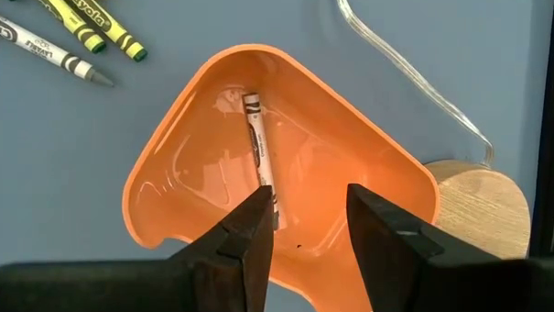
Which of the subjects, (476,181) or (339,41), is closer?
(339,41)

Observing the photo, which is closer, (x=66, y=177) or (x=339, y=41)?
(x=66, y=177)

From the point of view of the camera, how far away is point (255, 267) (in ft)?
0.24

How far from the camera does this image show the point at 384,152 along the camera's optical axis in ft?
0.59

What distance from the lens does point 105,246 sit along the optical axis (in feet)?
0.59

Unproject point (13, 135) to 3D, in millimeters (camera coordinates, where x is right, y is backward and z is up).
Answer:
(-136, -155, 11)

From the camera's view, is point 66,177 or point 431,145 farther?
point 431,145

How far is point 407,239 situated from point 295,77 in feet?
0.33

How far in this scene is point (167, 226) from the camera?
0.486ft

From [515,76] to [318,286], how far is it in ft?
0.77

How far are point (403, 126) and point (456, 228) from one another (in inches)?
3.37

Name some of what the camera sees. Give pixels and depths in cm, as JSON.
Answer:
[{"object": "small orange tray", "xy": [171, 172], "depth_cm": 17.8}]

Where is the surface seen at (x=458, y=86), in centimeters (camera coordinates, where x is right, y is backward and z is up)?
(14.2, -23.0, 5.4)

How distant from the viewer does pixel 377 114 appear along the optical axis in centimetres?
21.4

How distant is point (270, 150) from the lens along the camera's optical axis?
194mm

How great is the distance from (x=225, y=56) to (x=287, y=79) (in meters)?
0.04

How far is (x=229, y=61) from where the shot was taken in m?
0.13

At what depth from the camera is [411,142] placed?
0.749 ft
